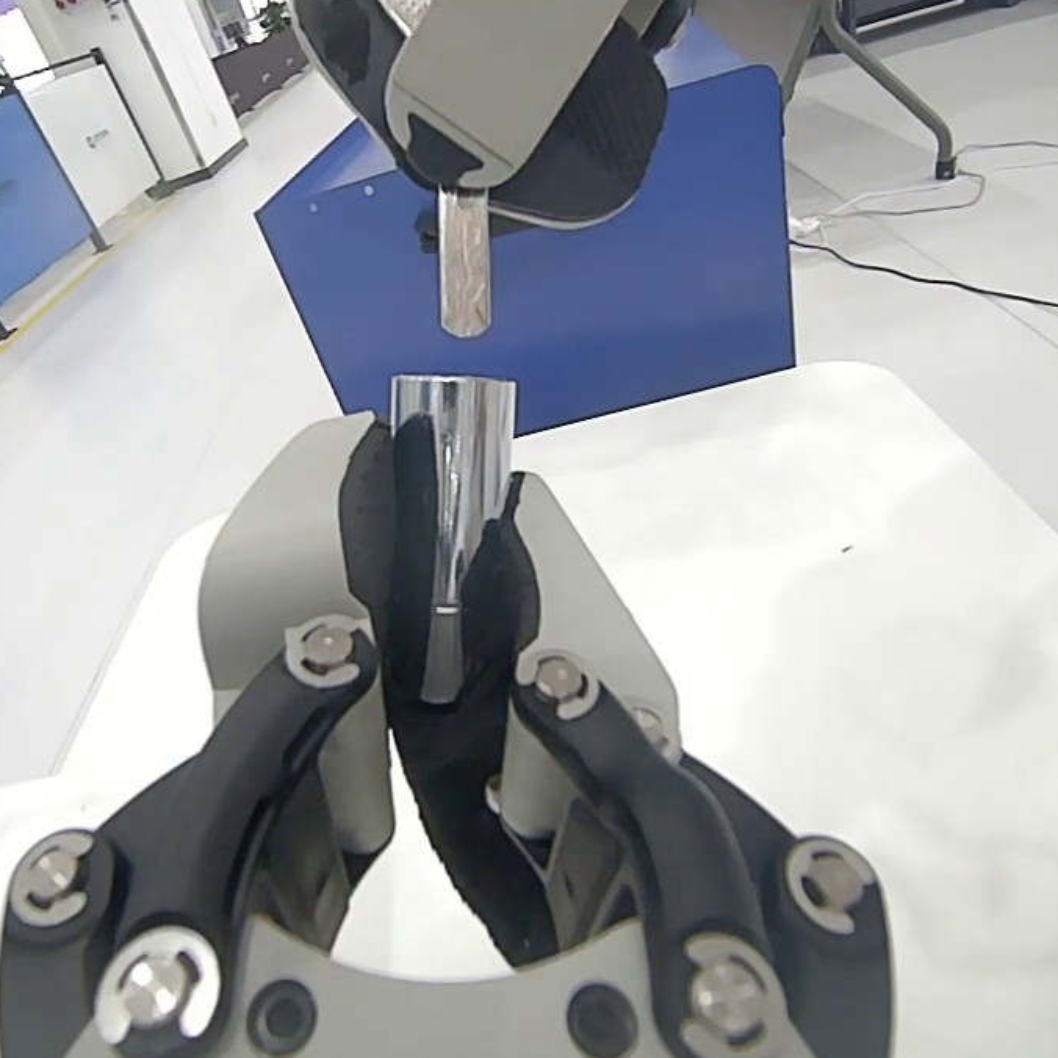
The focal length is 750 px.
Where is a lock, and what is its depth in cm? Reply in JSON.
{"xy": [446, 424], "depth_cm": 11.5}
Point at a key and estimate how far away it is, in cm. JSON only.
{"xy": [464, 268], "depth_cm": 11.7}
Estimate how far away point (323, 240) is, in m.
0.619
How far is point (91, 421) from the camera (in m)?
2.675
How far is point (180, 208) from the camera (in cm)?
541.7
